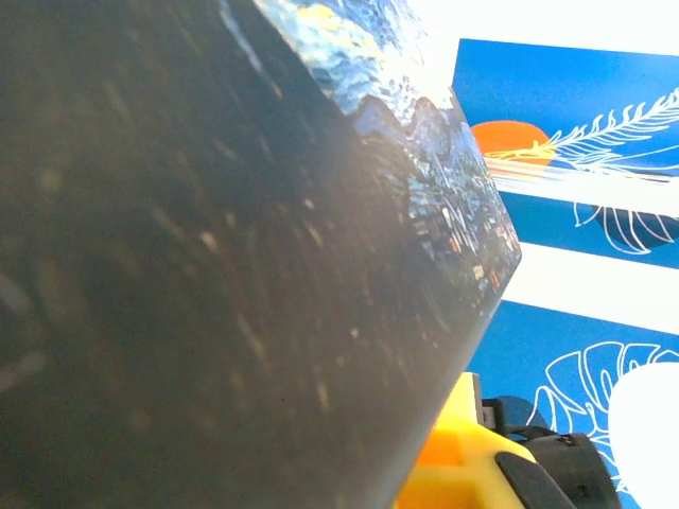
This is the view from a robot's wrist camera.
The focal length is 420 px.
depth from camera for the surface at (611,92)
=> 0.569 m.
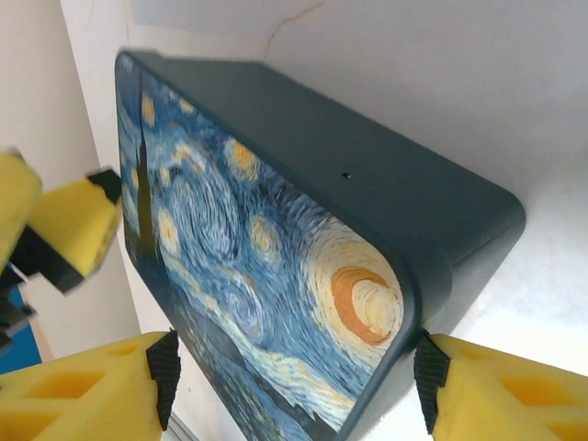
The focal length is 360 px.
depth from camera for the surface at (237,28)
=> 0.212 m.
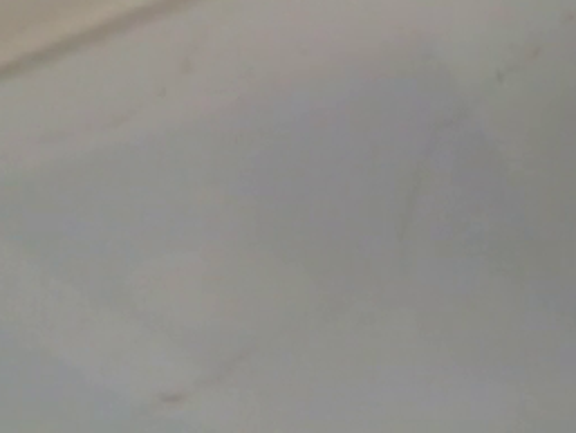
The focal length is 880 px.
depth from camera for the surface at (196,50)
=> 0.469 m.
